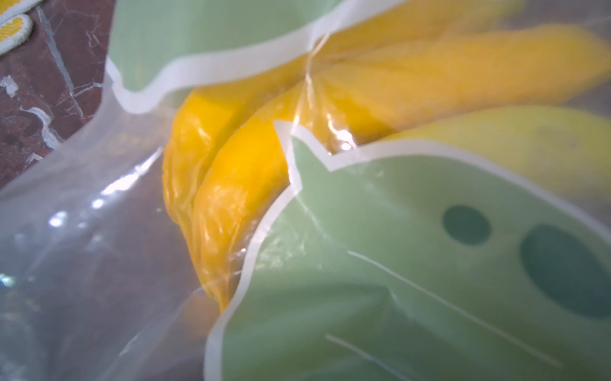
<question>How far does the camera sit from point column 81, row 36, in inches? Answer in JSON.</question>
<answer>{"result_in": 7.5}</answer>
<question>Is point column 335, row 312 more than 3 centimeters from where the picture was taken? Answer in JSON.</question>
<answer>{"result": true}</answer>
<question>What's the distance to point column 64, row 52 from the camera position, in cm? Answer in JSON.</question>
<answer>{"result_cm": 19.1}</answer>
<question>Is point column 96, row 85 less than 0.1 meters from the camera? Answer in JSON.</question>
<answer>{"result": false}</answer>
